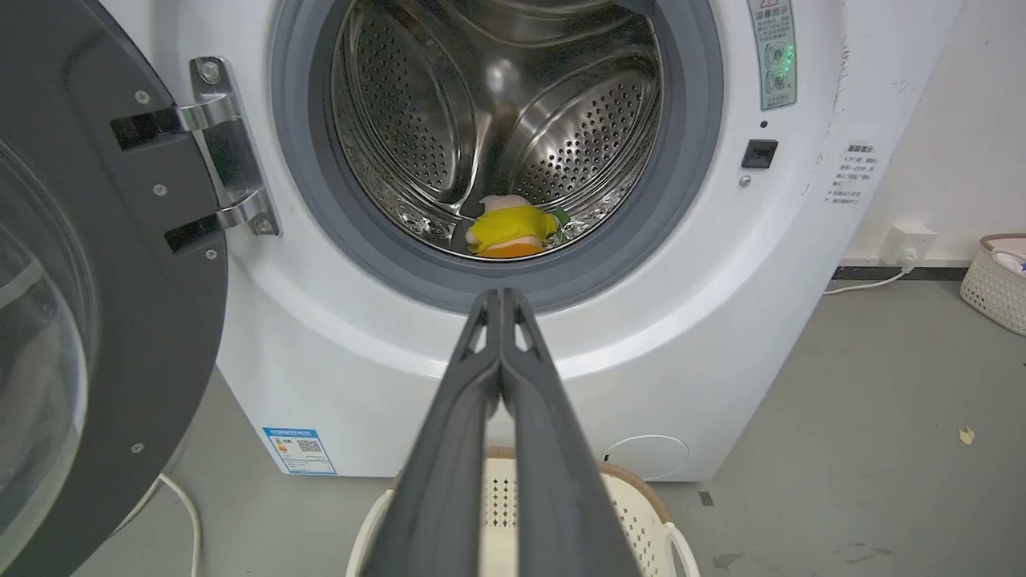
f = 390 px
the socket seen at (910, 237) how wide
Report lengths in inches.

4

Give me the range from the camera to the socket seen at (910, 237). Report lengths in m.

0.88

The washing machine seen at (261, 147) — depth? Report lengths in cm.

31

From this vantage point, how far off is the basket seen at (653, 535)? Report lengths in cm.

40

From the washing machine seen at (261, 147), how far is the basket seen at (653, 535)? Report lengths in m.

0.52

